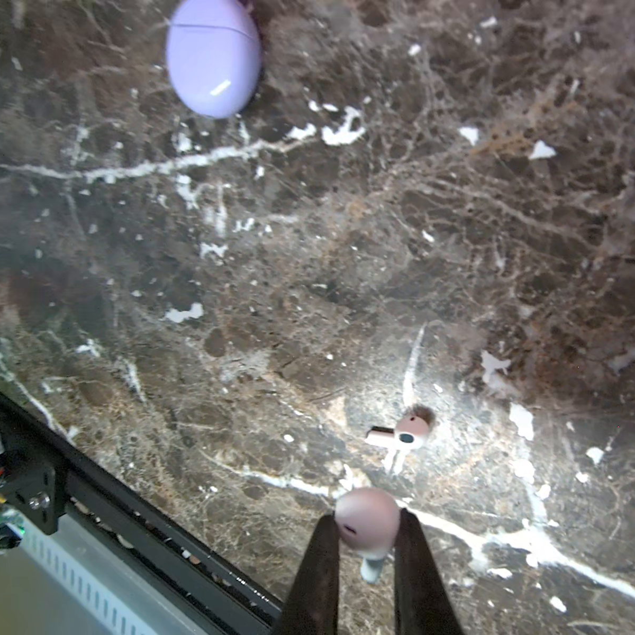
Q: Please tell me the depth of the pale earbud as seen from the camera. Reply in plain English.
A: 8.4 cm.
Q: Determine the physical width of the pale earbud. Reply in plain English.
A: Just about 1.4 cm.
